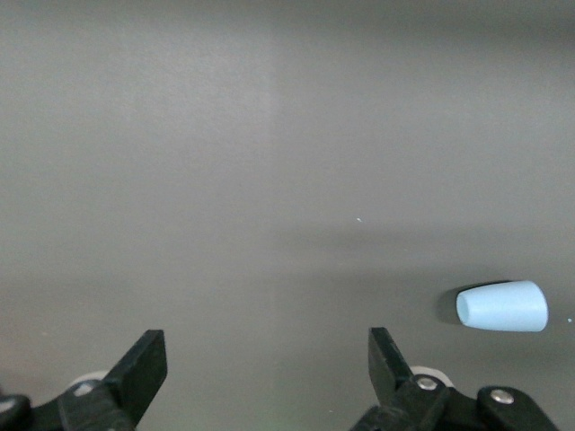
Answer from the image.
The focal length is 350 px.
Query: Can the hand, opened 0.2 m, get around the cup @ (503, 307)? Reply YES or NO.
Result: YES.
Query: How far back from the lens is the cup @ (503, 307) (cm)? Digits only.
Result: 51.9
